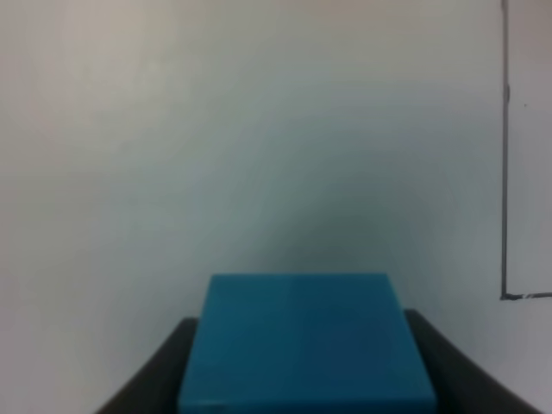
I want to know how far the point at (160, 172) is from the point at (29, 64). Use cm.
It comes to 6.3 centimetres.
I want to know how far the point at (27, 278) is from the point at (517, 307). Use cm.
It comes to 21.9 centimetres.
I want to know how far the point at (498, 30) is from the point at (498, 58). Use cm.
It comes to 1.1 centimetres.
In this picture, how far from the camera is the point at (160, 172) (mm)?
That's 214 millimetres.
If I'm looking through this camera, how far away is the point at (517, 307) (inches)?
Approximately 9.7 inches.
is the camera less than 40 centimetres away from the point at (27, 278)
Yes.
